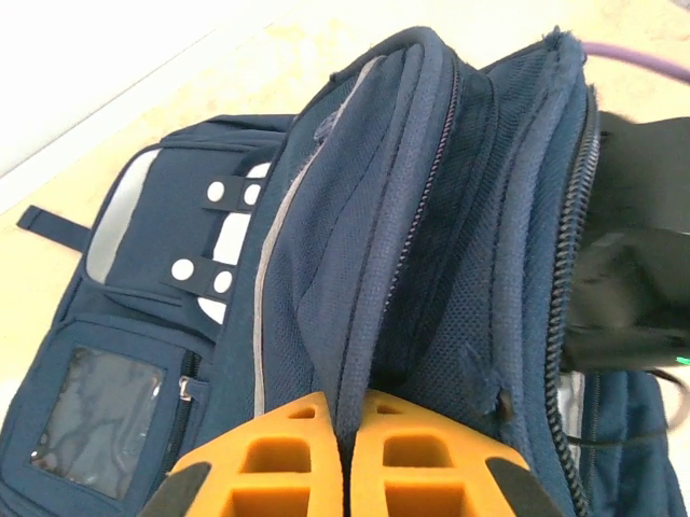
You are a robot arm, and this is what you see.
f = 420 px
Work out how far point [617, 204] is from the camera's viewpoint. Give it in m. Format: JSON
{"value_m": 0.115}
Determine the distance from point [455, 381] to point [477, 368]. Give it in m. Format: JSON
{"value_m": 0.006}
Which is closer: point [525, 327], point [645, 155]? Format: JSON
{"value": "point [525, 327]"}
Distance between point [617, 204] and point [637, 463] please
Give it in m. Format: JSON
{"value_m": 0.237}
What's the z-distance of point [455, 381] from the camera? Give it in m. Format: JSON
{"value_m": 0.080}
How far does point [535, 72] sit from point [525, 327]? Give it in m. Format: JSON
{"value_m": 0.055}
